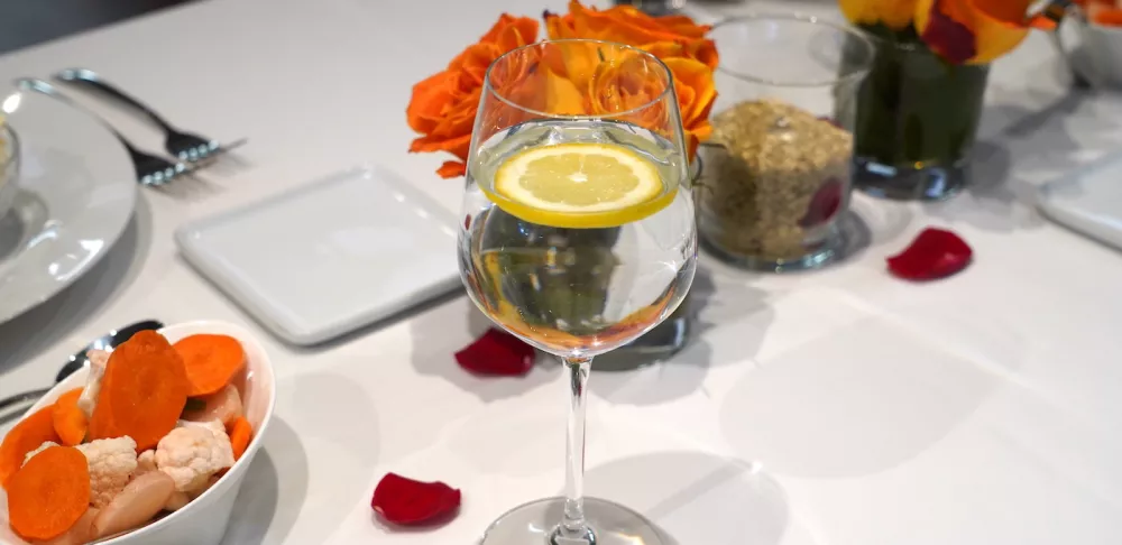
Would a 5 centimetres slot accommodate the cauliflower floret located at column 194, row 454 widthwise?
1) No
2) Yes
2)
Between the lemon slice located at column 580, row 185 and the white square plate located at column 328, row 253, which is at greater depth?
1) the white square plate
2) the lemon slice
1)
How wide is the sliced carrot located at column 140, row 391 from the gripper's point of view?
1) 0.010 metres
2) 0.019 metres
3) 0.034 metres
3)
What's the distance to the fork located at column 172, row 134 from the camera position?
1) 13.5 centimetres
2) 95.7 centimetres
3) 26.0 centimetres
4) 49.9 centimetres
2)
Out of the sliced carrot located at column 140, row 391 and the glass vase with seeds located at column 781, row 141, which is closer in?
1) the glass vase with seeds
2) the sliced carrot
2)
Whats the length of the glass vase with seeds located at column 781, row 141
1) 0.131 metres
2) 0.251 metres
1)
